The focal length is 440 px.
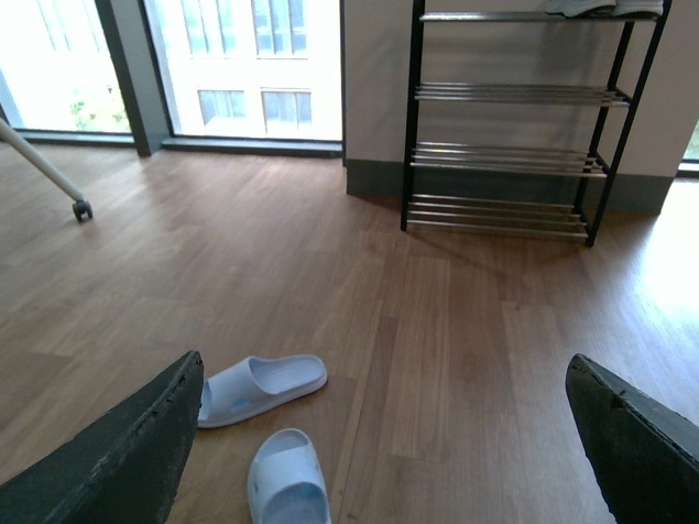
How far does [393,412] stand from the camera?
0.713 metres

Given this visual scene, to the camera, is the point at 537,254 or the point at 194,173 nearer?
the point at 537,254

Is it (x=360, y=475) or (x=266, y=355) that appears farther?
(x=266, y=355)

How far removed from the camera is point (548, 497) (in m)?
0.595

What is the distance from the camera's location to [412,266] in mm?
1081

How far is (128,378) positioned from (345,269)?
520 millimetres

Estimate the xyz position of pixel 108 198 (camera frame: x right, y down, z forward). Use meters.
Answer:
(-0.776, -0.204, 1.403)

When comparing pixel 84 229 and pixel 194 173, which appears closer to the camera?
pixel 84 229

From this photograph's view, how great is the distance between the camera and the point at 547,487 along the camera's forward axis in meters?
0.605

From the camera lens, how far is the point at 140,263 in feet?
3.537

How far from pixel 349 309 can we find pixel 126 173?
1.129 meters

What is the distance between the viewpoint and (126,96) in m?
1.716

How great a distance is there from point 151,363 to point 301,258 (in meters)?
0.437

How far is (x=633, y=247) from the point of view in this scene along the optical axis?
117.0 centimetres

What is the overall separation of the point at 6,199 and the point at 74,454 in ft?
5.571

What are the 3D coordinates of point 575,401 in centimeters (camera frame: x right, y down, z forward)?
(5.0, 3.1, 9.5)

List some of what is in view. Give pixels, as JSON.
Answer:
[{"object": "shoe rack", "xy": [509, 164]}]

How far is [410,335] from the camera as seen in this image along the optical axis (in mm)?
865
